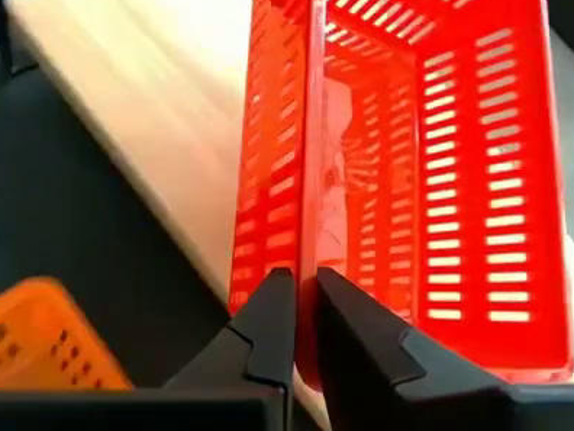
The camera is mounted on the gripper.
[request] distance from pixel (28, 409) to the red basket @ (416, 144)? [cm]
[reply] Estimated: 20.9 centimeters.
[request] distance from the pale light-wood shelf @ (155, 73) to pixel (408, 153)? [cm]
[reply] Estimated: 13.8 centimeters.
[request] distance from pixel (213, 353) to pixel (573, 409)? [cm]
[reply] Estimated: 4.5 centimeters.
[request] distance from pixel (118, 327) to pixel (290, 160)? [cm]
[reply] Estimated: 13.5 centimeters.
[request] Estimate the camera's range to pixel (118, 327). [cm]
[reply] That's 21.2 centimeters.
